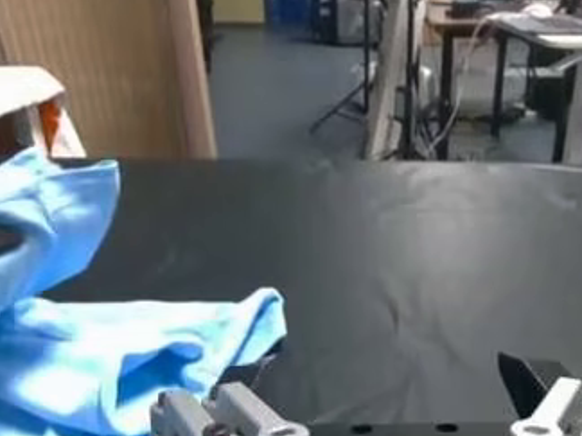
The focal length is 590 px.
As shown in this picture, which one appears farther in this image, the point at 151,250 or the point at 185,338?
the point at 151,250

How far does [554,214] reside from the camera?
1.751 feet

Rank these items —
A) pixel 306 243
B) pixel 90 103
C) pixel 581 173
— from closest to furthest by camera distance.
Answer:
pixel 306 243 → pixel 581 173 → pixel 90 103

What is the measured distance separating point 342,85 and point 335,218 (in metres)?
4.100

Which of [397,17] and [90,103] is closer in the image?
[90,103]

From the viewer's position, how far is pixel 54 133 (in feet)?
4.517

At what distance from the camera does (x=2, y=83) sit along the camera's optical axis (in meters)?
1.214

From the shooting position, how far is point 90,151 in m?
2.072

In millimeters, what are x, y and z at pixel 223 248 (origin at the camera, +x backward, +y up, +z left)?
(-514, -26, 56)

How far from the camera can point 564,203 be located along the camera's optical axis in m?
0.552

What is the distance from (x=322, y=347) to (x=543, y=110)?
3.675 metres

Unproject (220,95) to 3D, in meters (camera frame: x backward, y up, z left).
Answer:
(-4.377, 0.877, 0.496)

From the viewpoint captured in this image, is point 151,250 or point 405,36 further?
point 405,36

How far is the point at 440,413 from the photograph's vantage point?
0.322 m

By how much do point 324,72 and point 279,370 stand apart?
4733 millimetres

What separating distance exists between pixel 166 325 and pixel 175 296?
2.91 inches

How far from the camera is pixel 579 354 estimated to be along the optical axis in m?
0.356

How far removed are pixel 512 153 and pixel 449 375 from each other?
2936mm

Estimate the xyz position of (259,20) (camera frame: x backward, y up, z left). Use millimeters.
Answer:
(-6669, 2180, 327)

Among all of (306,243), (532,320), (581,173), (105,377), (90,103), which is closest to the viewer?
(105,377)

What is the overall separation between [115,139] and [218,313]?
71.42 inches

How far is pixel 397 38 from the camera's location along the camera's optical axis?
244.1 cm

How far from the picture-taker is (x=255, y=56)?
18.555 ft
